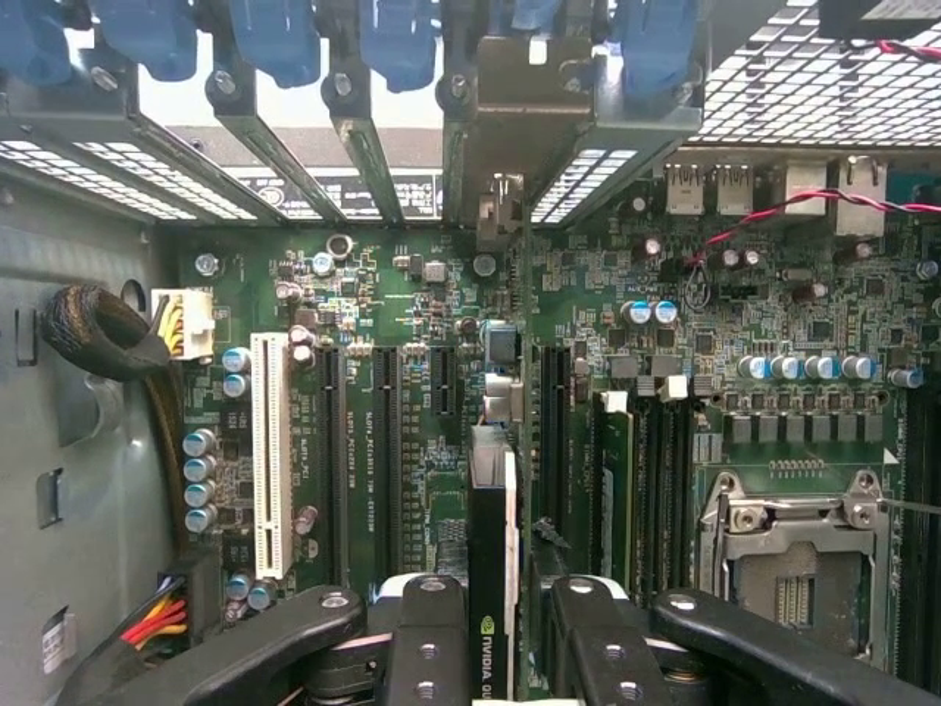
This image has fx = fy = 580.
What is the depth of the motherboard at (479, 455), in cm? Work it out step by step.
Actual size: about 27.2 cm
Edge pixels: (186, 474), (906, 428)
Size in pixels = sqrt((906 - 186)^2 + (474 - 428)^2) = 721 px
Depth = focal length * actual size / size in pixels = 580 * 27.2 / 721 = 21.9 cm
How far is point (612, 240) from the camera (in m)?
0.213
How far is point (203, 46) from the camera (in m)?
0.097
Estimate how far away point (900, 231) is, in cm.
21.9
